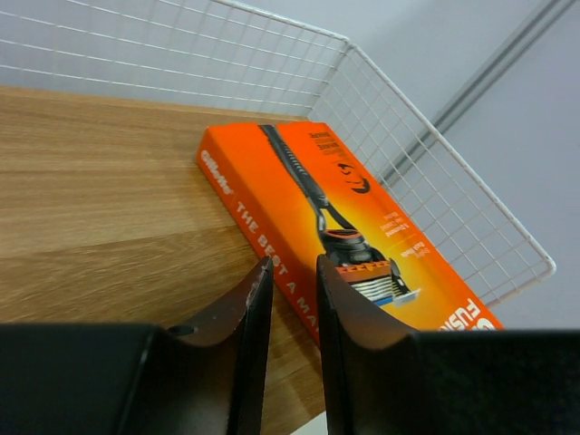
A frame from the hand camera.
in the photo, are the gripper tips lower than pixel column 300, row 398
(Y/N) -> N
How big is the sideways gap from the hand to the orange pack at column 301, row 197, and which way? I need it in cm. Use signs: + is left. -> -0.5
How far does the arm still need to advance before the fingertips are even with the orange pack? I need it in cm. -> 4.6
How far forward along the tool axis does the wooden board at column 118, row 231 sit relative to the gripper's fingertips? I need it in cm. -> 0.9
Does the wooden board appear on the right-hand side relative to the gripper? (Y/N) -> N
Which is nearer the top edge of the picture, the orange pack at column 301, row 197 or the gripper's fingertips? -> the orange pack at column 301, row 197
